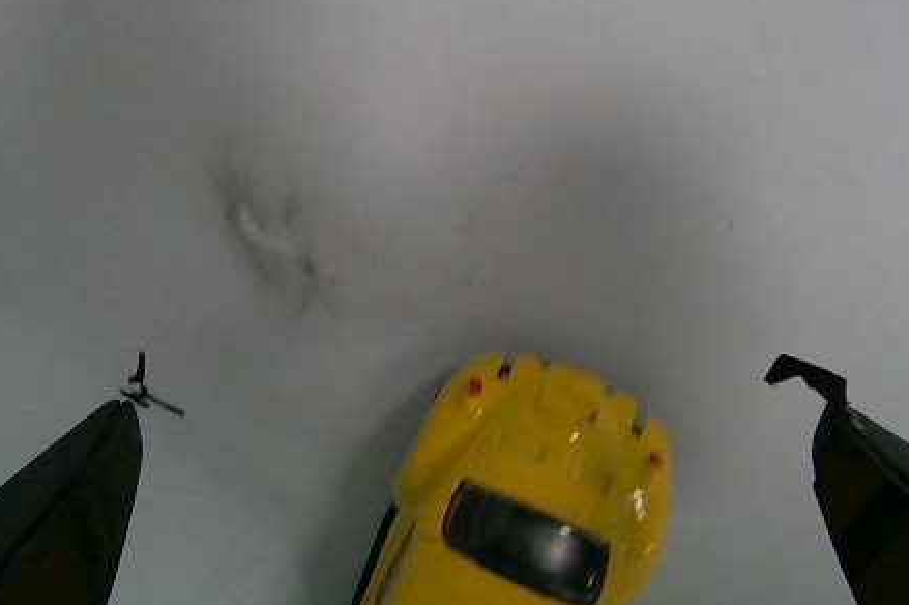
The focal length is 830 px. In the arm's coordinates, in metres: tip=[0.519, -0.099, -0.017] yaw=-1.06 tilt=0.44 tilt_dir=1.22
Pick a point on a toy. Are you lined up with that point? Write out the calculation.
Toy: at (520, 554)
Going straight down, the gripper lands at: (515, 294)
Gap right in the image ≈ 0.007 m
Gap up in the image ≈ -0.030 m
Image right, in the arm's axes = (cos(yaw), sin(yaw)) = (cos(-1.06), sin(-1.06)) = (0.489, -0.872)
Image up, in the arm's axes = (-sin(yaw), cos(yaw)) = (0.872, 0.489)
Move = gap right × image right + gap up × image up = 0.007 × (0.489, -0.872) + (-0.030) × (0.872, 0.489) = (-0.023, -0.021) m
New position = tip + move = (0.519, -0.099) + (-0.023, -0.021) = (0.496, -0.120) m
Distance to move = √((-0.023)² + (-0.021)²) = 0.031 m
Lined up (within 0.02 m)? 0.031 ≥ 0.02, so no
